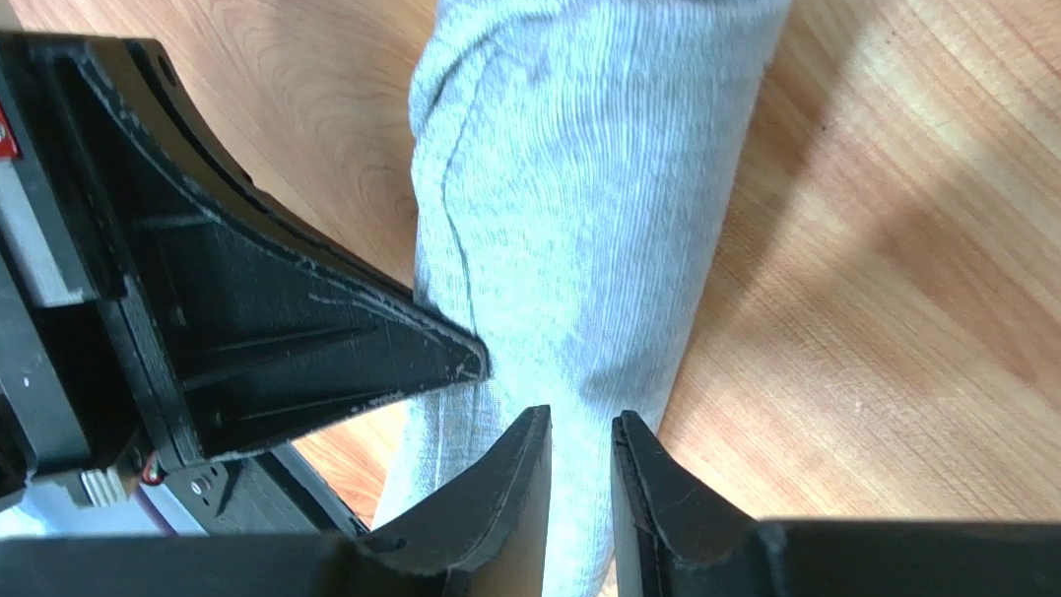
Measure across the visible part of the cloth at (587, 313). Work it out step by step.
True size: about 7.8 cm
Endpoints: (416, 261), (685, 343)
Size in the image = sqrt((685 - 416)^2 + (343 - 261)^2) = 281 px
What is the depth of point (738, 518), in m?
0.08
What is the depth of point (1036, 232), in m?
0.12
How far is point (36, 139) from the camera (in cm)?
11.7
